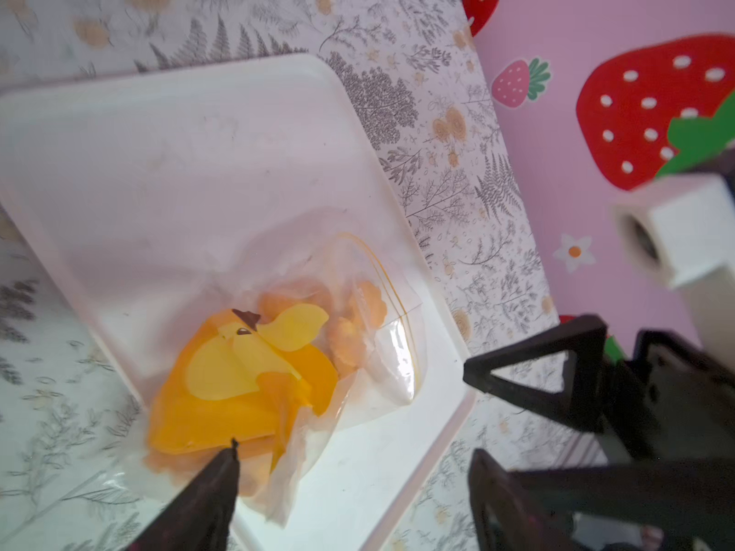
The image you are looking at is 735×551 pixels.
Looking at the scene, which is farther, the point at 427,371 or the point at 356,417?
the point at 427,371

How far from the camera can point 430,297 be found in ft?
1.120

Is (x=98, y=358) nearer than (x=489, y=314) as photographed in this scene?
Yes

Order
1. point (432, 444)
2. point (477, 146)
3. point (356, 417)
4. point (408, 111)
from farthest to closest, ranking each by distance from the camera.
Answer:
point (477, 146) → point (408, 111) → point (432, 444) → point (356, 417)

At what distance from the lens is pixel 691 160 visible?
41.4cm

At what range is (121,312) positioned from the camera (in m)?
0.184

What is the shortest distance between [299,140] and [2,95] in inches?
7.21

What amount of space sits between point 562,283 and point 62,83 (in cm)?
67.4

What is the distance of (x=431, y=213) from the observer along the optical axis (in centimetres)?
37.3

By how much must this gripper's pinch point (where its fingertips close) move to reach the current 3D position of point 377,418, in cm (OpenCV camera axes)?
(1.2, 6.9, 18.4)

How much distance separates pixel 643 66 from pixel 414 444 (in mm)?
529

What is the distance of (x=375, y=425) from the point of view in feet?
0.905

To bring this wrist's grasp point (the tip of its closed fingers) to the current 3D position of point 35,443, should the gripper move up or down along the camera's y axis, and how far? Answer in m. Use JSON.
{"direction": "down", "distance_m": 0.030}

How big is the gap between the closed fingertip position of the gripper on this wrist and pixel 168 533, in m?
0.050

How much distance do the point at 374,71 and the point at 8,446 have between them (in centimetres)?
41.1

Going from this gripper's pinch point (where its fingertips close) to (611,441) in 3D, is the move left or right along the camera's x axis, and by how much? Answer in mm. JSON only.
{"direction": "right", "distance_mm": 131}

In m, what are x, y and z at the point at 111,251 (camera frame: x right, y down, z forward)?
(-0.160, -0.014, 0.186)

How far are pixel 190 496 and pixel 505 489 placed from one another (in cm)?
7.6

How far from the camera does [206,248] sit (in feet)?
0.716

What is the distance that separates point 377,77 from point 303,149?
0.147 m

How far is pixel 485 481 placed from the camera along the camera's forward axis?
0.081 meters

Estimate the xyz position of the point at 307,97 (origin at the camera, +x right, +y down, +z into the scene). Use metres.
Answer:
(-0.057, -0.156, 0.293)

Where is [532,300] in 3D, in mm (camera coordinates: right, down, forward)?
(248, 37, 475)

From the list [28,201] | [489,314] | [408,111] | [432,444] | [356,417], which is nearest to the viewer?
[28,201]

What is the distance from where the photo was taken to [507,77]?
53.9 cm

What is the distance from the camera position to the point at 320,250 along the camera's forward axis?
0.895 feet

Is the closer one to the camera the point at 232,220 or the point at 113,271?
the point at 113,271
